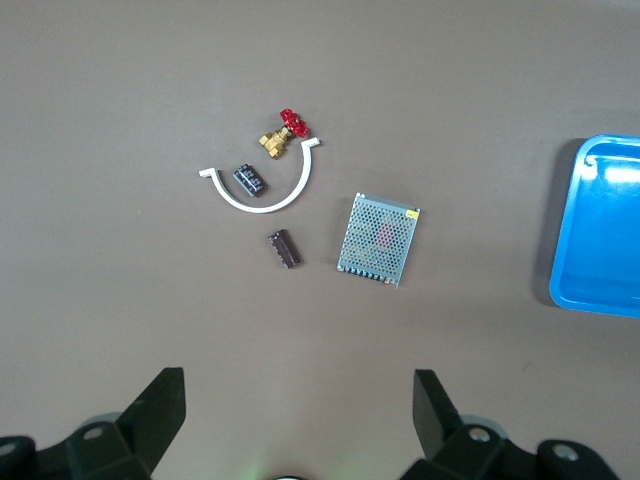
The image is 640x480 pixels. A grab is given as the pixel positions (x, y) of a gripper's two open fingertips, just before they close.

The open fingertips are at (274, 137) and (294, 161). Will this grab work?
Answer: No

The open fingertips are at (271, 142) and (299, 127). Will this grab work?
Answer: No

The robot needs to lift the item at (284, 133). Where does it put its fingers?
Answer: [[275, 126], [293, 145]]

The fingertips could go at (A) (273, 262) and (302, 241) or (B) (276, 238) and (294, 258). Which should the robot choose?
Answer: A

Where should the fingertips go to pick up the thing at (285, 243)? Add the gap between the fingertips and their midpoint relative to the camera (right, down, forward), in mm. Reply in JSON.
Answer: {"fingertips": [[274, 255], [297, 241]], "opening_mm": 44, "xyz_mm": [-62, 7, 645]}

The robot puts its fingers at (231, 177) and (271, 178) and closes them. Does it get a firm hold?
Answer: Yes

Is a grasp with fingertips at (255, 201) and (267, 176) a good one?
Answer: Yes

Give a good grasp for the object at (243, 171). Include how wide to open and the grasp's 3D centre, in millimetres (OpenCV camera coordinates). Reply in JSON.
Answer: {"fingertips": [[240, 190], [262, 170]], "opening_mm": 49, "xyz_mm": [-117, -104, 634]}

